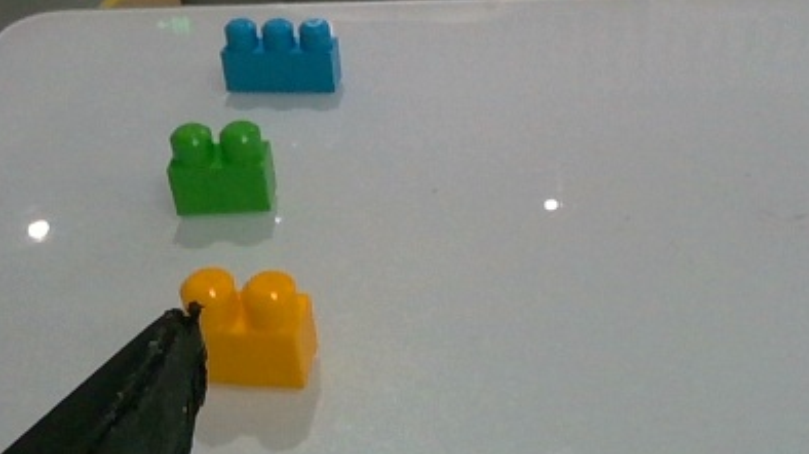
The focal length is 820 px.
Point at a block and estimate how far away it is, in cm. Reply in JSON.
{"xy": [278, 60], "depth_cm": 68.8}
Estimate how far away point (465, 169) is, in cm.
59.9
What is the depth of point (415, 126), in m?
0.656
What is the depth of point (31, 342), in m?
0.457
